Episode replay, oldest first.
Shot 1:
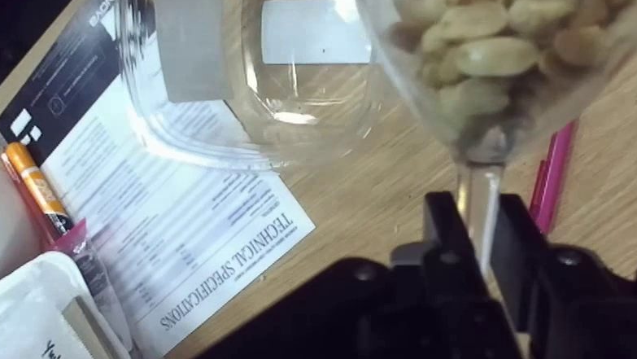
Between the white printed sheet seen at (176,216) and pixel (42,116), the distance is 18.6 centimeters.
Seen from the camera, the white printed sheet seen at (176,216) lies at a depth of 54.3 centimeters.
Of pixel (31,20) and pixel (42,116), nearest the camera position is pixel (42,116).
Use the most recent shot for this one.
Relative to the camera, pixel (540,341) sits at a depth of 12.9 centimeters.
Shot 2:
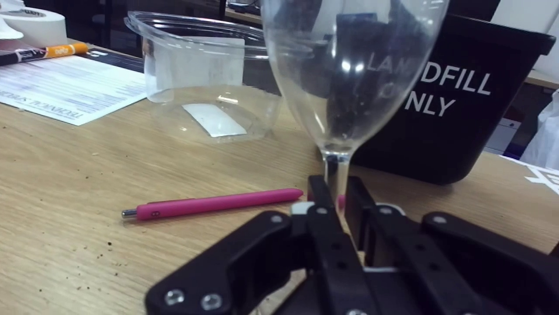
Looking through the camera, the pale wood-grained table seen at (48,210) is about 22.4 centimeters away.
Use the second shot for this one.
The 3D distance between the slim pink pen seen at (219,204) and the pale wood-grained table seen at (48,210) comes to 11.7 centimeters.
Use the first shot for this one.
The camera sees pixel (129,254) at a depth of 57.5 centimeters.
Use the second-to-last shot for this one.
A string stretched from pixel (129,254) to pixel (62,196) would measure 9.8 centimeters.
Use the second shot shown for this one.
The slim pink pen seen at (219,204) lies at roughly 25.3 centimeters from the camera.
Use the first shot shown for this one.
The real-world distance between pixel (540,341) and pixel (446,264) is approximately 2.9 centimeters.
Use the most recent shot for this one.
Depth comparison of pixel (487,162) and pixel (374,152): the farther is pixel (487,162).
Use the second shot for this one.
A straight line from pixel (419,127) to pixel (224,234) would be 22.5 centimeters long.
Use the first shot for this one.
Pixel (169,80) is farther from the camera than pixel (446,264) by 30.4 centimeters.
